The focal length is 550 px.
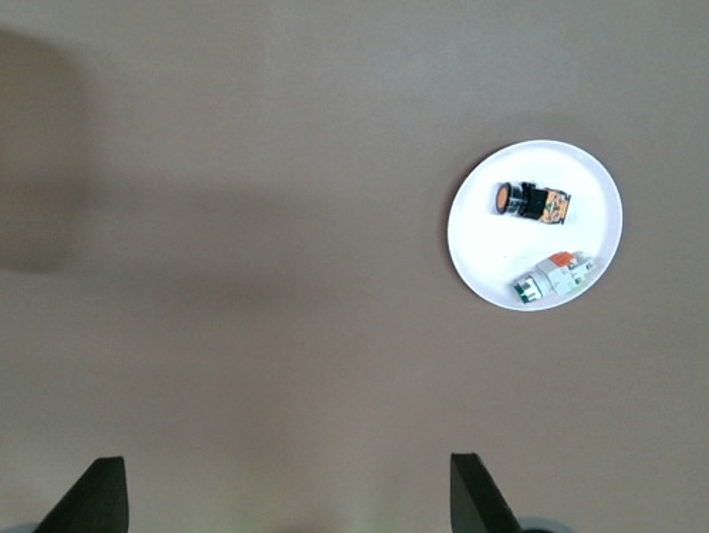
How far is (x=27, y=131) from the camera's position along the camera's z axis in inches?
22.48

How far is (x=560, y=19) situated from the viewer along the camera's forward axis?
1.832ft

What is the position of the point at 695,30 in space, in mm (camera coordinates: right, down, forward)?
(341, -236, 565)

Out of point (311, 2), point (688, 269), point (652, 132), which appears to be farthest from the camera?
point (688, 269)

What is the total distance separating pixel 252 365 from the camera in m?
0.65

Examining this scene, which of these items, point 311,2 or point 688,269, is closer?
point 311,2

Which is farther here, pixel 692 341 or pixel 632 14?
pixel 692 341

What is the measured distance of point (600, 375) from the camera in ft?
2.16

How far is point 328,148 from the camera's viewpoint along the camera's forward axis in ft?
1.92

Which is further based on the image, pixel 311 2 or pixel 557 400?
pixel 557 400

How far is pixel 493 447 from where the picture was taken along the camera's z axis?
68.0cm

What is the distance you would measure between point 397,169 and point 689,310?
0.37 metres

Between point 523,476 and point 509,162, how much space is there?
1.271ft

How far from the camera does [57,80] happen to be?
1.834 feet

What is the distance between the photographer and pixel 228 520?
70.1cm

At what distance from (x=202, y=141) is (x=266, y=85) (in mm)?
90

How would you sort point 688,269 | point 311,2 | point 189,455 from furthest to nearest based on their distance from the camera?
point 189,455, point 688,269, point 311,2

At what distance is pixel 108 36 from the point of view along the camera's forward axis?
550mm

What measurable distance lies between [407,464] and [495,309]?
0.732 feet

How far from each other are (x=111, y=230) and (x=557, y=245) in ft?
1.62

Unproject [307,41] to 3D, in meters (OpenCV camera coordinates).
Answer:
(-0.048, -0.229, 0.557)

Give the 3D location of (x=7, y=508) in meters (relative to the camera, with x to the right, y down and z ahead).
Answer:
(-0.455, 0.317, 0.691)

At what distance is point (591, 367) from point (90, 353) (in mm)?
592
